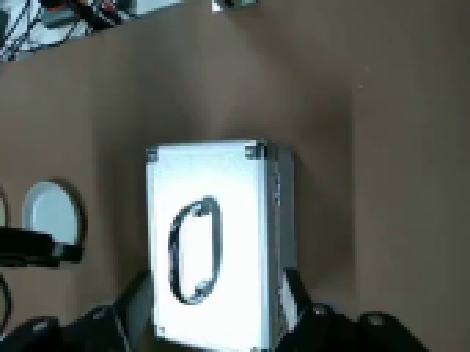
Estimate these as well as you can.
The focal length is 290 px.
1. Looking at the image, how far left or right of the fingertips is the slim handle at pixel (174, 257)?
Left by 53 millimetres
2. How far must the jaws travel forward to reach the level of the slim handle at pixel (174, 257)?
122 millimetres
